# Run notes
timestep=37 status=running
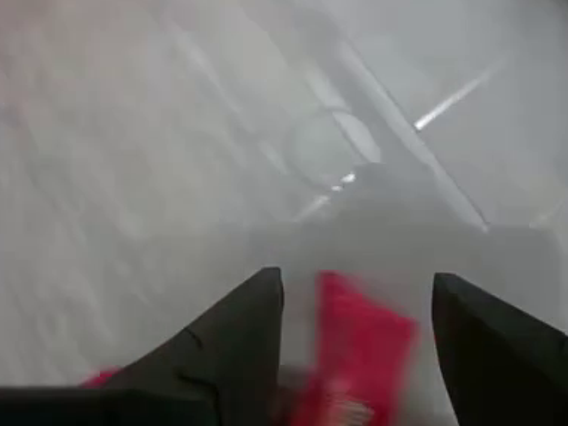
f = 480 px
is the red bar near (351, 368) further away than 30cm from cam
Nope
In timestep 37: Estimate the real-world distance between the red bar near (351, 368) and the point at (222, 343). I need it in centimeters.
9.1cm
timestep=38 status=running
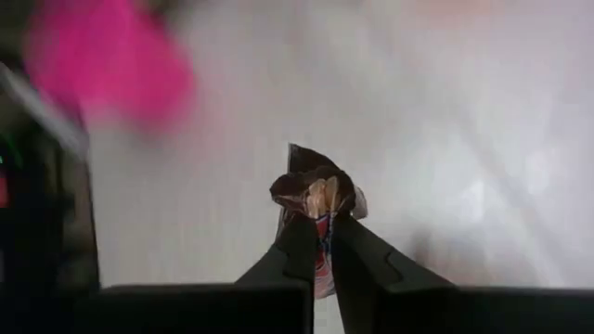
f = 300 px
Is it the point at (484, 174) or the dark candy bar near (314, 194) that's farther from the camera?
The point at (484, 174)
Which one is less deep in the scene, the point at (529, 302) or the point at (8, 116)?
The point at (529, 302)
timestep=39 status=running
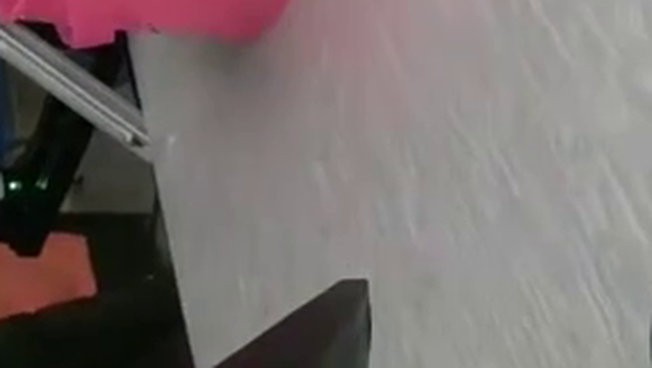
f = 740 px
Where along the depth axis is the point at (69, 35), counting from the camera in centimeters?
36.3cm
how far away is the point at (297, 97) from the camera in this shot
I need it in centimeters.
37.3cm
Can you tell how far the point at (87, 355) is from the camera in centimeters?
125.5cm
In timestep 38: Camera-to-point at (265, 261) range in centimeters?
6.7cm
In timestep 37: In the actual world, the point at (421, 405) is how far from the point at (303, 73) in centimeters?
12.0cm
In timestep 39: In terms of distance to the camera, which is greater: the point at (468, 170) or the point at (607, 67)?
The point at (468, 170)
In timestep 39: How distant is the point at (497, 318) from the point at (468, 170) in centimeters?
5.5cm
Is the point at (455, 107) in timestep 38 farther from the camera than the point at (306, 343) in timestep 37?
Yep
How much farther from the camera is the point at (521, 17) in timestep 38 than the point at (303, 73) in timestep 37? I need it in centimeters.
5.9cm
